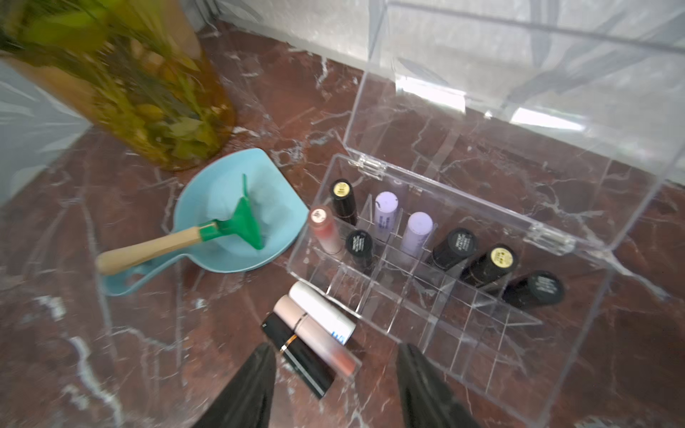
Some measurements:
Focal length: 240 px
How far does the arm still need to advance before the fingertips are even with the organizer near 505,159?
about 20.9 cm

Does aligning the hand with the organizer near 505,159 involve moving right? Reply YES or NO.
YES

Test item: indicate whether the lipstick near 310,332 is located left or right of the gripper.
left

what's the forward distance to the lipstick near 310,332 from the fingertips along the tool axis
about 8.8 cm

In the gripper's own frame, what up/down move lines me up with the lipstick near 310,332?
9.7 cm down

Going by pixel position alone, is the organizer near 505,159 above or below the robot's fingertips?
above

